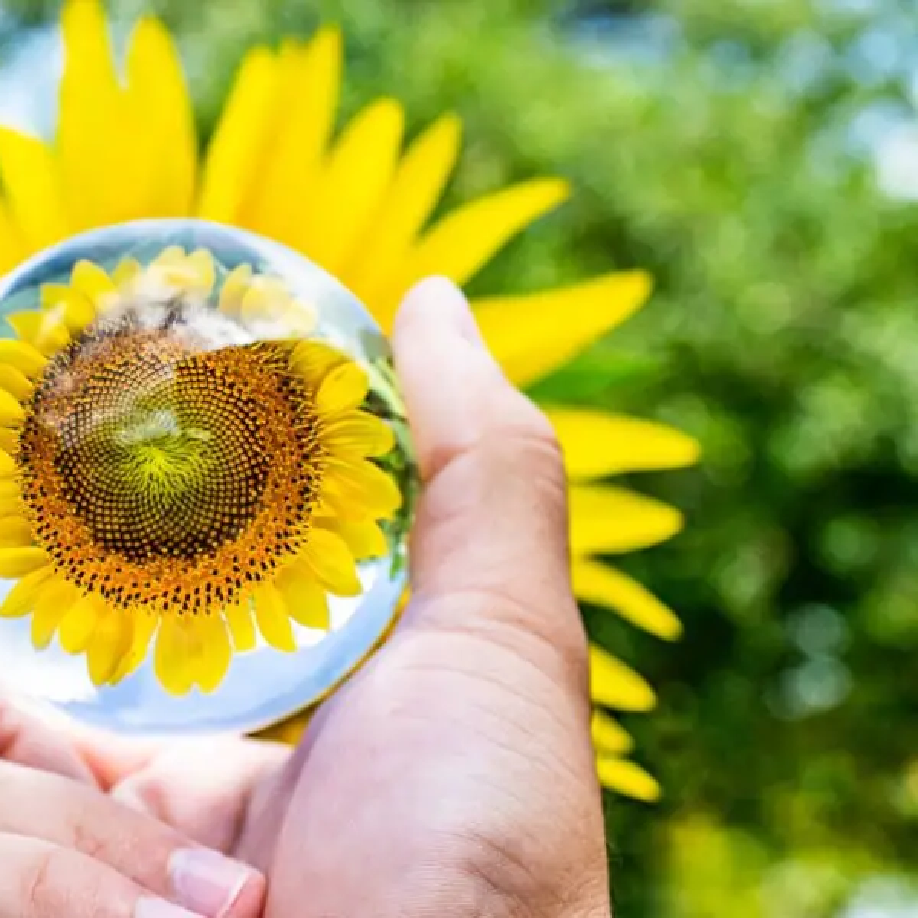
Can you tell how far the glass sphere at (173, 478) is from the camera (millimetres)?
about 344 mm
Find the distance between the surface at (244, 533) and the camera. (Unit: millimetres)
about 348 mm
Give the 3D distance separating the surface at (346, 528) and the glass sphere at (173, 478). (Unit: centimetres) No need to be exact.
about 3 cm
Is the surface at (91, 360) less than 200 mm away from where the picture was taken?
no
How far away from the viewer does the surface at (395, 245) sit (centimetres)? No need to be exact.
about 42 cm
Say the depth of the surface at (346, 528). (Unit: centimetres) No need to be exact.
about 35 cm
